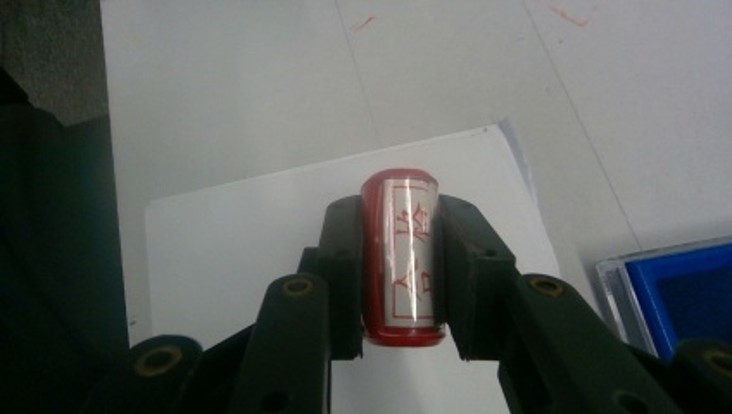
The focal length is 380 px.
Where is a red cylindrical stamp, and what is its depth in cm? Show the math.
Position in the image: (403, 323)
Opposite edges: (397, 169), (403, 345)
Size in pixels = √((403 − 397)² + (345 − 169)²) = 176 px
Physical size ≈ 4.2 cm
Depth = focal length × physical size ÷ size in pixels = 380 × 4.2 ÷ 176 = 9.1 cm
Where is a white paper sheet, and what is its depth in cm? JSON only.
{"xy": [232, 230], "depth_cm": 14.3}
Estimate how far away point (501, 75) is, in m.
0.173
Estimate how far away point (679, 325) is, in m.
0.129
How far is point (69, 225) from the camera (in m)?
0.221
